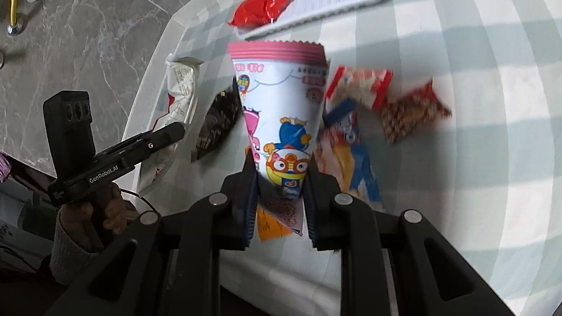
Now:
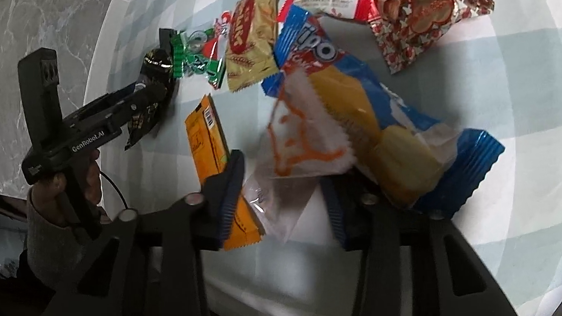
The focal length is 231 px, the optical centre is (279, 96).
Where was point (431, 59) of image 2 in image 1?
[410, 139]
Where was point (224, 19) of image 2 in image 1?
hidden
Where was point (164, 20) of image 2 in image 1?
[227, 63]
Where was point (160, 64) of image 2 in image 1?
[229, 103]
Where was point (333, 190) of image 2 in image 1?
on the gripper
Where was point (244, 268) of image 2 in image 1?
[271, 256]
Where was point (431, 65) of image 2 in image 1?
[410, 142]
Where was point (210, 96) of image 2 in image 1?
hidden
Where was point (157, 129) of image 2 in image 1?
[214, 150]
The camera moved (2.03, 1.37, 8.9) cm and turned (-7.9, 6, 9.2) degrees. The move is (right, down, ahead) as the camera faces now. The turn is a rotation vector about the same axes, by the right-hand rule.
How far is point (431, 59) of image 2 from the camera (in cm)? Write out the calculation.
Match in image 1: (410, 139)
Lens distortion: too large to triangulate
Estimated depth ≈ 9.8 cm
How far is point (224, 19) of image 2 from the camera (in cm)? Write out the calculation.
Match in image 1: hidden, so can't triangulate
Estimated depth ≈ 16.8 cm
